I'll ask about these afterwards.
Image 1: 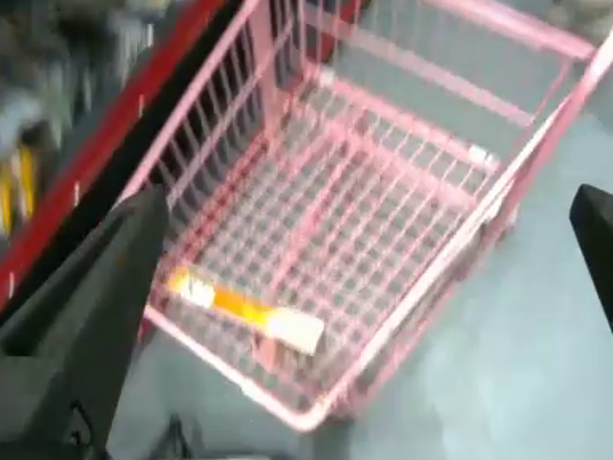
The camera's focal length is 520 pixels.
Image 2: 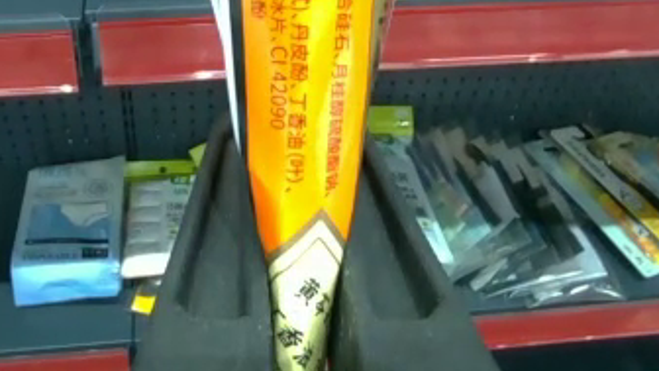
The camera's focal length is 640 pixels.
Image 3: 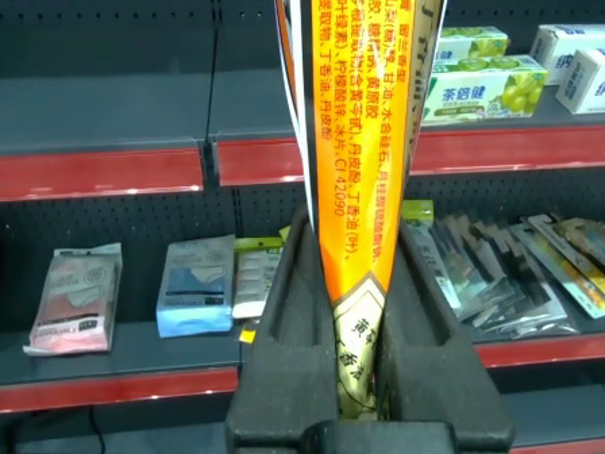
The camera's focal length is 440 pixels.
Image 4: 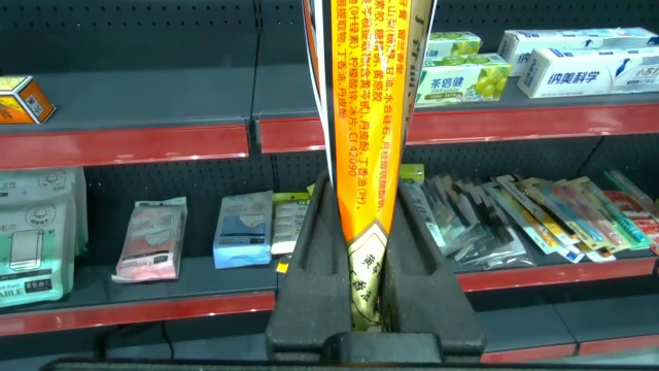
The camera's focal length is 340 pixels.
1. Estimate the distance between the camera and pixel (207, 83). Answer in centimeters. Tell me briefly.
47.0 centimeters, roughly.
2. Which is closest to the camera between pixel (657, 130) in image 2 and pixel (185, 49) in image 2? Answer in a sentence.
Pixel (185, 49) in image 2 sits closer.
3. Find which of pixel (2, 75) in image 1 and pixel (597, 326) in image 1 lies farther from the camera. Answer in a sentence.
I think pixel (597, 326) in image 1.
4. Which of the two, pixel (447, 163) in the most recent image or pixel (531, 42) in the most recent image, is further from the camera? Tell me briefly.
pixel (447, 163) in the most recent image
